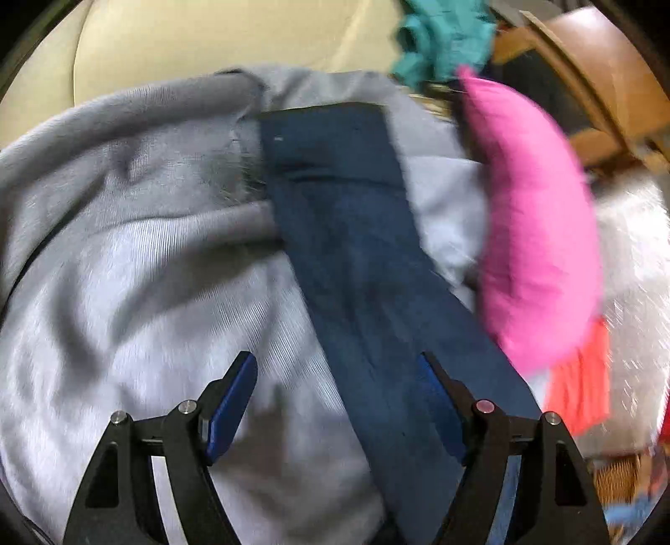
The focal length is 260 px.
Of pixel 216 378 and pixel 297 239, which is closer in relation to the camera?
pixel 216 378

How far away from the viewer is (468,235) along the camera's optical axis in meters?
0.275

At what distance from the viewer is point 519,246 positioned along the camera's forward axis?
0.210m

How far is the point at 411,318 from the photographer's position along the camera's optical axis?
0.172m

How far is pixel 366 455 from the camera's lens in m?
0.150

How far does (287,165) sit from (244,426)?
6.66 inches

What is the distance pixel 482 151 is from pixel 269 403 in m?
0.348

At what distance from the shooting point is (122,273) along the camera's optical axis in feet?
0.311

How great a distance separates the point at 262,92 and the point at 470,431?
216mm

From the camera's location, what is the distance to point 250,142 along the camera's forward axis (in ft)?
0.523

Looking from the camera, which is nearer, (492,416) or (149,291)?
(492,416)

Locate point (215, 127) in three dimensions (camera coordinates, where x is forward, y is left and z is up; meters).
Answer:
(0.138, 0.081, 0.110)

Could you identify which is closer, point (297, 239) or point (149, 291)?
point (149, 291)

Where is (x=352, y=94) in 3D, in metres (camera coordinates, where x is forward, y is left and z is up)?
(0.186, -0.017, 0.174)

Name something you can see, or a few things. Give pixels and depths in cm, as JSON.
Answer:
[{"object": "grey sheet", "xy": [125, 272], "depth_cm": 9.6}, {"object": "navy sleeve", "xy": [355, 251], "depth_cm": 17.4}]

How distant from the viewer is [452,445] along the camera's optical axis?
68 mm

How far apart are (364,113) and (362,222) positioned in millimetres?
102

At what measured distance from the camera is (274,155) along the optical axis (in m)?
0.163
